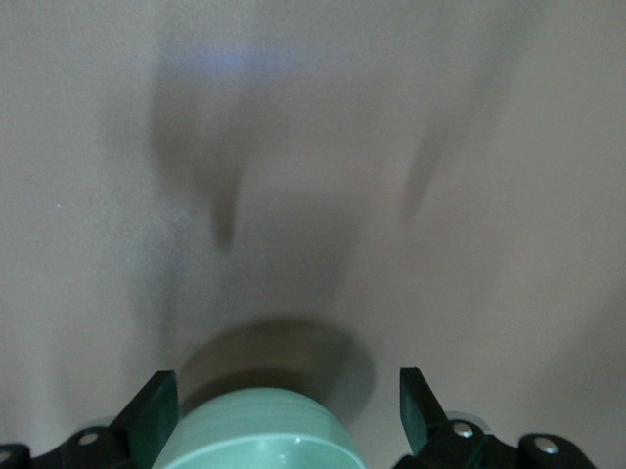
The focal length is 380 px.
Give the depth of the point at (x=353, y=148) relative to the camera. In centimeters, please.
Somewhere near 18.1 cm.
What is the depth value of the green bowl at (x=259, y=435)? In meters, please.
Roughly 0.189 m from the viewpoint.
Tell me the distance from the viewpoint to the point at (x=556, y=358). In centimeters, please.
Somewhere near 28.2 cm.
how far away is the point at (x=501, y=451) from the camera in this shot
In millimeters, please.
Somewhere near 101 mm.
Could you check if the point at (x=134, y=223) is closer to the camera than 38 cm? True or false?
True
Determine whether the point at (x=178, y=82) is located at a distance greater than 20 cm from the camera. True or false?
False
